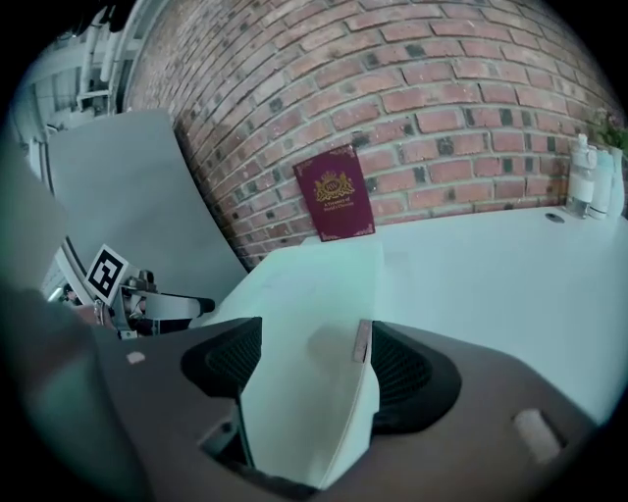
[request] Need to know the nearer one: the spot at x=443, y=258 or the spot at x=224, y=126.
[reply] The spot at x=443, y=258
[request] If I drew a straight line from the spot at x=199, y=218 to the spot at x=310, y=196, how long would it be, in mm?
[reply] ~452 millimetres
[request] How distant is the spot at x=224, y=126 from the spot at x=443, y=258, in mm?
[reply] ~699 millimetres
